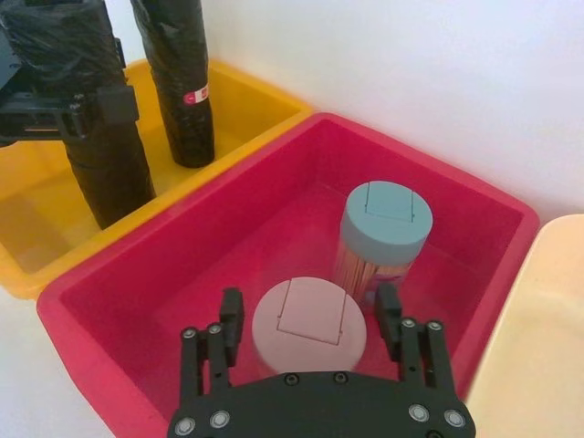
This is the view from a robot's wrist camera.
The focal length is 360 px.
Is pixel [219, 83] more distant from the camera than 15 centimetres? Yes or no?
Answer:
Yes
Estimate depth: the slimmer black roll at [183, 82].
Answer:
27.4 centimetres
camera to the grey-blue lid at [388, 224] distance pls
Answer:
19.3 centimetres
